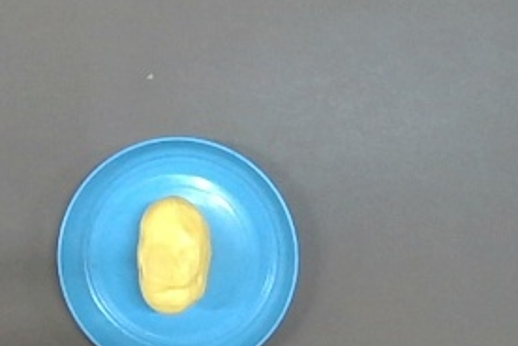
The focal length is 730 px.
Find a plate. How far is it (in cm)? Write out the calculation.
Pixel: (256, 311)
Edges: (57, 257), (299, 257)
Size in pixels = 299 - 57 = 242 px
Actual size: about 19.9 cm
Depth = focal length * actual size / size in pixels = 730 * 19.9 / 242 = 60.0 cm
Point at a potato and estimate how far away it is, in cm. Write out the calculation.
Pixel: (175, 256)
Edges: (174, 196), (174, 314)
Size in pixels = 314 - 196 = 118 px
Actual size: about 9.3 cm
Depth = focal length * actual size / size in pixels = 730 * 9.3 / 118 = 57.5 cm
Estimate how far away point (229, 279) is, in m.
0.61
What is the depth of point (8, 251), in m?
0.63
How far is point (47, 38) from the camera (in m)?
0.62
